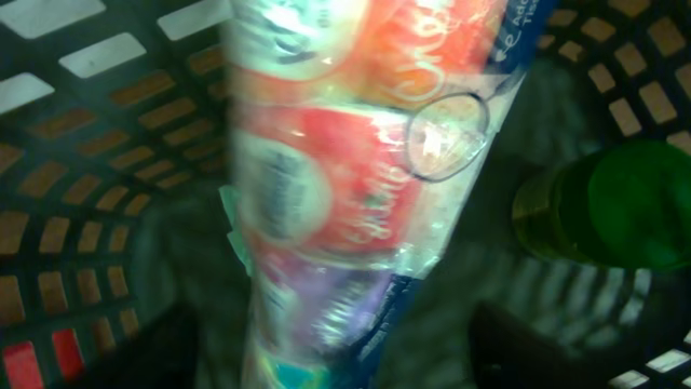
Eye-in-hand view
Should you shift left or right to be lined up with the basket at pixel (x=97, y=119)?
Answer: Left!
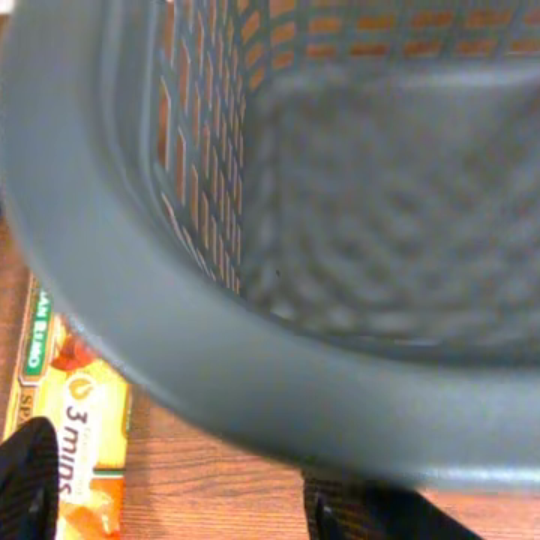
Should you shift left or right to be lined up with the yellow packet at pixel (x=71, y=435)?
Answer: Left!
